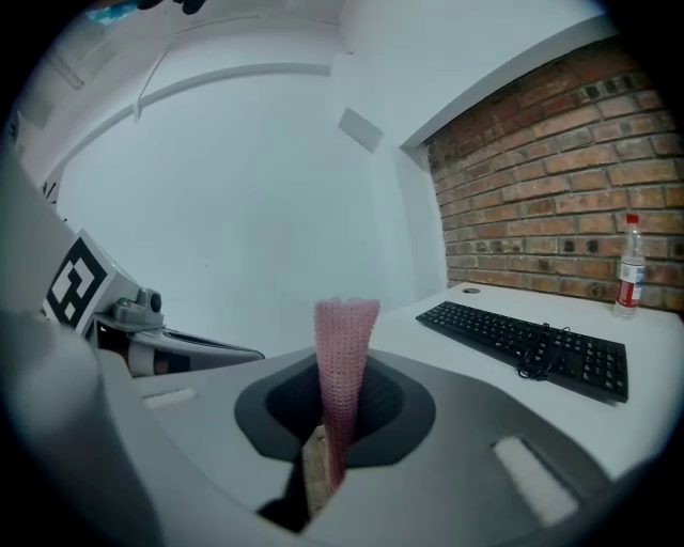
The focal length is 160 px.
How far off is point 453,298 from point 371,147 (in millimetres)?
801

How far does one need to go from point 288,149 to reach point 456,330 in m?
0.903

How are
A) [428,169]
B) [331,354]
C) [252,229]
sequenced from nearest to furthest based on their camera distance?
[331,354] < [252,229] < [428,169]

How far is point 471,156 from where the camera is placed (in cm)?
45.2

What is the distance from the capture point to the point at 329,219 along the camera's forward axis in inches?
27.38

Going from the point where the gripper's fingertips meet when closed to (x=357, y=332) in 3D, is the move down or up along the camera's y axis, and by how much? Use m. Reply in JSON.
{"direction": "up", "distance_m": 0.023}

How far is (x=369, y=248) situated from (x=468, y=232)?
0.443 metres

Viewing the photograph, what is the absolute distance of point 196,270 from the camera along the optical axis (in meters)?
0.538

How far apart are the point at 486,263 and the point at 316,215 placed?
725 millimetres

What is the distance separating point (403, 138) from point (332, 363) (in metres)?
0.853

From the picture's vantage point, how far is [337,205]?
0.702 metres

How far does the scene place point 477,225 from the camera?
517 mm

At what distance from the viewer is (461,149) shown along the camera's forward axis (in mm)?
480

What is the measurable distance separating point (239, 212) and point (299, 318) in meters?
0.520

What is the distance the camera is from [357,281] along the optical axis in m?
0.744

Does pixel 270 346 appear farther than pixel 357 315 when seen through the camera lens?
Yes

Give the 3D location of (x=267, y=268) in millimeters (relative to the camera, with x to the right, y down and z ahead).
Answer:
(-308, 3, 628)

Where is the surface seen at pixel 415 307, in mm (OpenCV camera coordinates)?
(240, 130, 501)

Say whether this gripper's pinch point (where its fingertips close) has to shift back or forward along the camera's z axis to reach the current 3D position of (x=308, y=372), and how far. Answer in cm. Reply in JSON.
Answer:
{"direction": "back", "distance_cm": 3.2}

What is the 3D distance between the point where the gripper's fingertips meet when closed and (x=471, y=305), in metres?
0.506

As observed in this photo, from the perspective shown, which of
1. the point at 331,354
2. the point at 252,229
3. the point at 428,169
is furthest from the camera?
the point at 428,169

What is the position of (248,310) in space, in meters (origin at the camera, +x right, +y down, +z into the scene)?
(-0.394, 0.178, 0.609)

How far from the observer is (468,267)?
589 mm

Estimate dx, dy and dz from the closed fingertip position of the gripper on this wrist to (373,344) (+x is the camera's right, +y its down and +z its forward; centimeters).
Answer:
(7.8, 12.3, 24.1)

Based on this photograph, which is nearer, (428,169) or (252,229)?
(252,229)

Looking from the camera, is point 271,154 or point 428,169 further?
point 428,169

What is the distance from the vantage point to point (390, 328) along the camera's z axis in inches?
15.84
